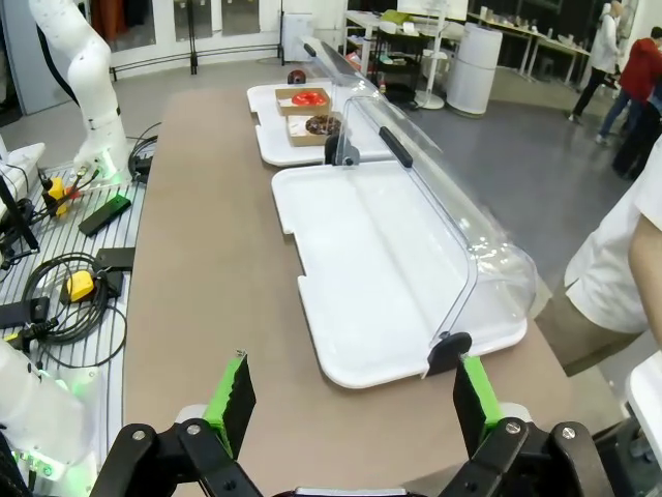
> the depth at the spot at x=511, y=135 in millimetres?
I'd estimate 2717 mm.
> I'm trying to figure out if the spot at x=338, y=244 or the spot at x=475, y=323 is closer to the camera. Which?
Pretty sure it's the spot at x=475, y=323.
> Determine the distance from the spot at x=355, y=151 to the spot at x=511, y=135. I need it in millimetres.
About 2639 mm apart.
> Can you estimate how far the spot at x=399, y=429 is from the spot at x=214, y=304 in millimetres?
It's about 282 mm.
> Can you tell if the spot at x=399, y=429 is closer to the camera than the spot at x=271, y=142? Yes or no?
yes
